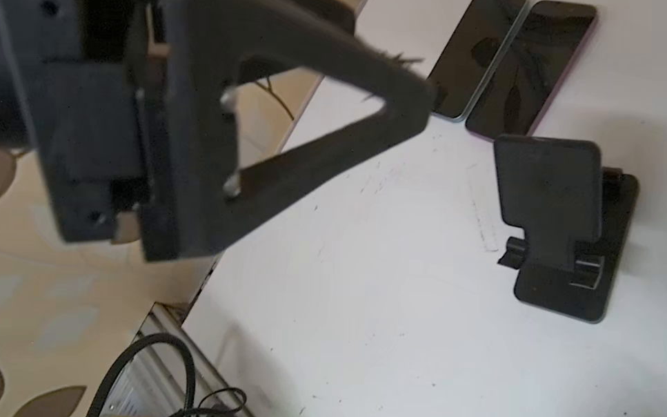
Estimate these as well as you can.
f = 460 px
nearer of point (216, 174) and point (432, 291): point (216, 174)
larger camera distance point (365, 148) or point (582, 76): point (582, 76)
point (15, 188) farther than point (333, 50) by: 413 mm
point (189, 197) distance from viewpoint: 121 mm
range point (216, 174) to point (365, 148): 50 mm
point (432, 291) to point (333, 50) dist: 324 mm
